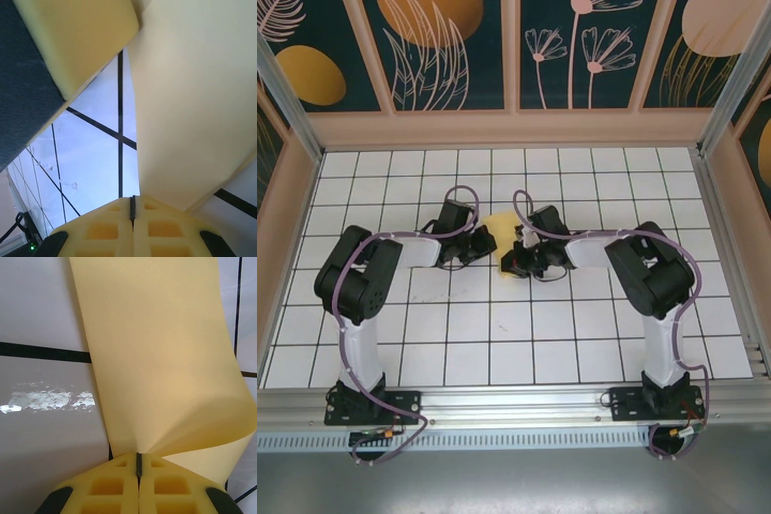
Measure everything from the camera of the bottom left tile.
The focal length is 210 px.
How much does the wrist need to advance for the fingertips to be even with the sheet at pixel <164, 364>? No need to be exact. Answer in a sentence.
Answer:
Moving straight along its axis, the tool tip reaches the level of the sheet at pixel <164, 364> after 3cm.
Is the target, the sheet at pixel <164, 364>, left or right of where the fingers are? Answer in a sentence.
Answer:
To grasp the sheet at pixel <164, 364>, the jaws have to slide right.
